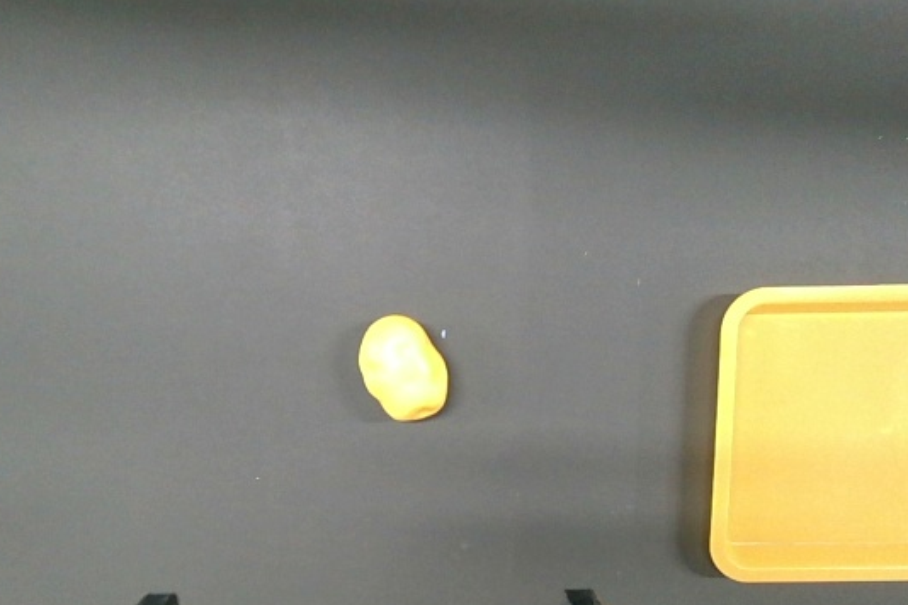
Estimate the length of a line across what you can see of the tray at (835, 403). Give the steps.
Real size ≈ 26.3 cm
Edge pixels: (832, 288), (832, 580)
Apparent size = 580 − 288 = 292 px
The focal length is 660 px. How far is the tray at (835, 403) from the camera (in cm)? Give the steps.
Distance from the camera = focal length × real size / apparent size = 660 × 26.3 / 292 = 59.4 cm
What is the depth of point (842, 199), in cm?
56.7
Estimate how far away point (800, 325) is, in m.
0.58
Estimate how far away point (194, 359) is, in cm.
60.4
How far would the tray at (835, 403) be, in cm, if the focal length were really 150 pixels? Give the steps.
Distance from the camera = focal length × real size / apparent size = 150 × 26.3 / 292 = 13.5 cm
